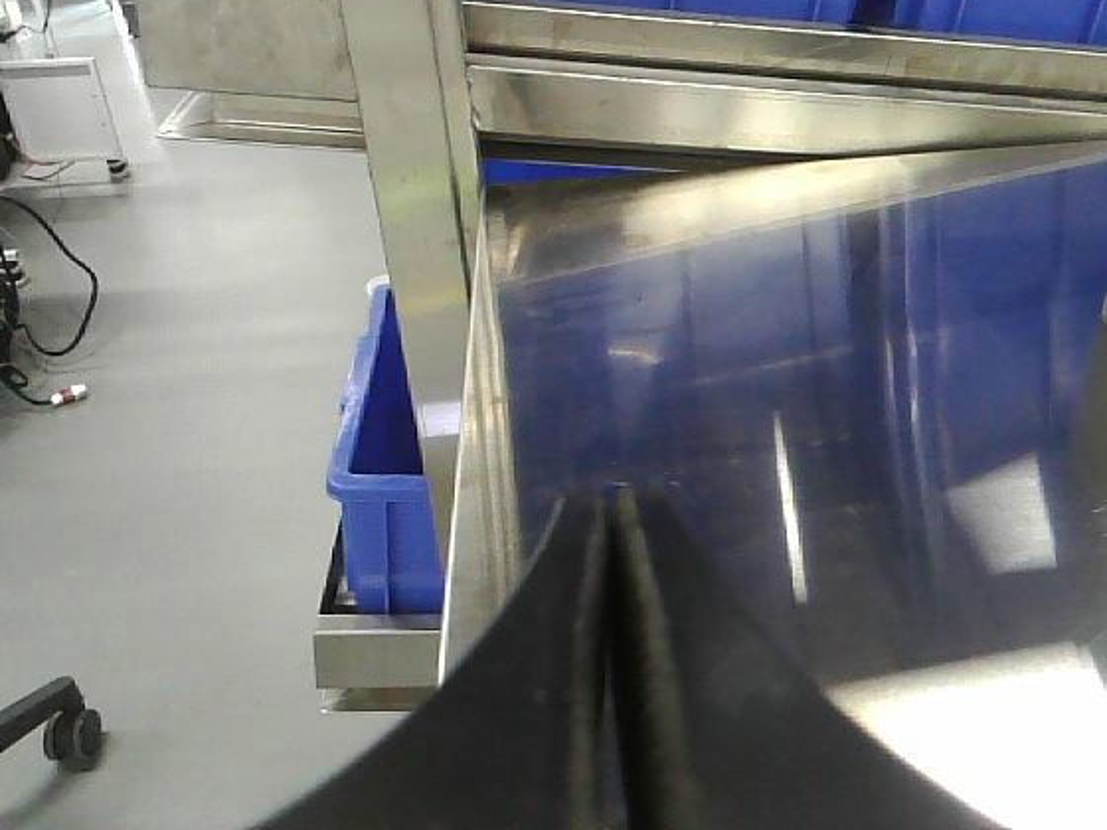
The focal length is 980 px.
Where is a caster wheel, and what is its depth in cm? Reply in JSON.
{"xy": [72, 736], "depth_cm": 114.6}
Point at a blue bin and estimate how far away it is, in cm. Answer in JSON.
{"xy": [380, 485], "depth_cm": 79.5}
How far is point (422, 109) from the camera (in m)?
0.59
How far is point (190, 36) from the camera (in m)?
0.59
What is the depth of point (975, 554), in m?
0.32
